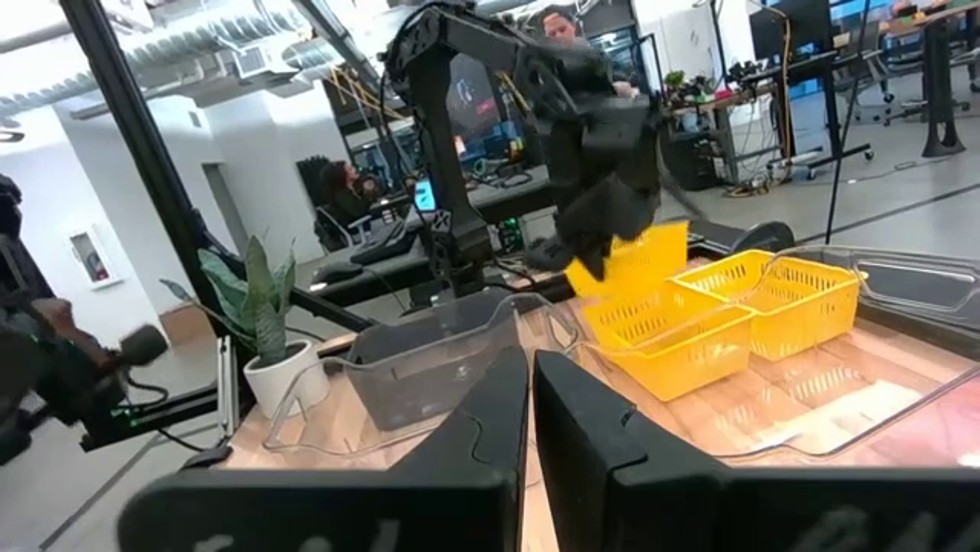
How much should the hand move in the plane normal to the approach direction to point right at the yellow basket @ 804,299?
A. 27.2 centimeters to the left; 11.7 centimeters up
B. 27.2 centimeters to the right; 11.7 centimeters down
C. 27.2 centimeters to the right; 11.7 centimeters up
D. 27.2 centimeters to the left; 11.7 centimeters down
B
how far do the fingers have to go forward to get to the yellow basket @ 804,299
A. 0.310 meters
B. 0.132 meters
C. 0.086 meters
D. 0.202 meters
A
